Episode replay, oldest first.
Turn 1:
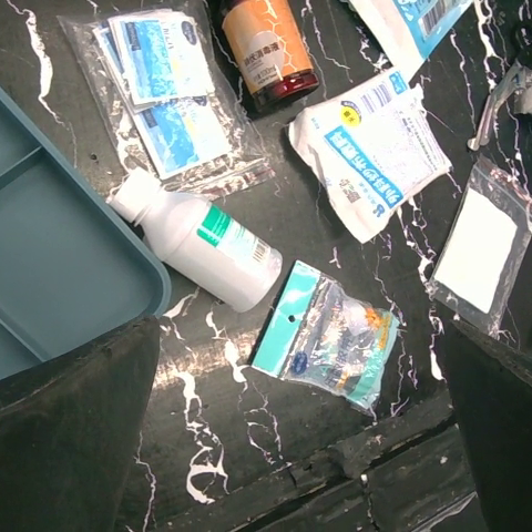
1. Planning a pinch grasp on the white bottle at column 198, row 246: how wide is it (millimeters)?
It measures about 42 mm.
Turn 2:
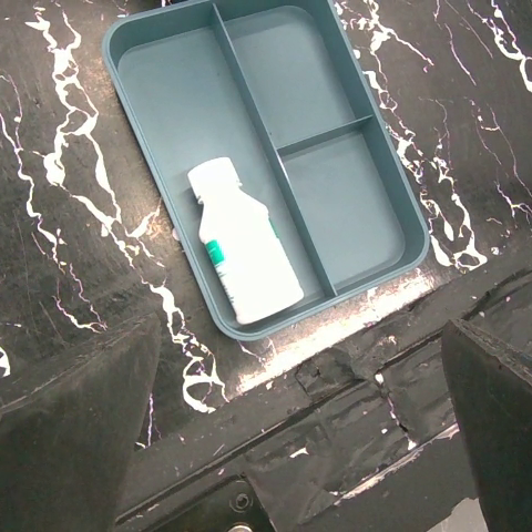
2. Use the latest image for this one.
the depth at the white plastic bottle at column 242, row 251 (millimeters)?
I'd say 288 mm.
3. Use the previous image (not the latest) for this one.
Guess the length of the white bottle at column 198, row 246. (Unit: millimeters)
Around 99 mm, longest side.
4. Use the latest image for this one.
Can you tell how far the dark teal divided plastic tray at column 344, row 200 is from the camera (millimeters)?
346 mm from the camera.
